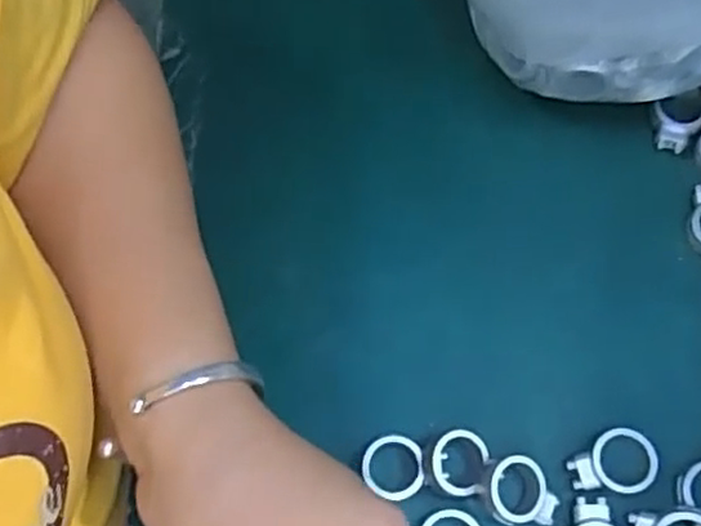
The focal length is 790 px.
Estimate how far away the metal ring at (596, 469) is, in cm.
31.5
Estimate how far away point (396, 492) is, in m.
0.312
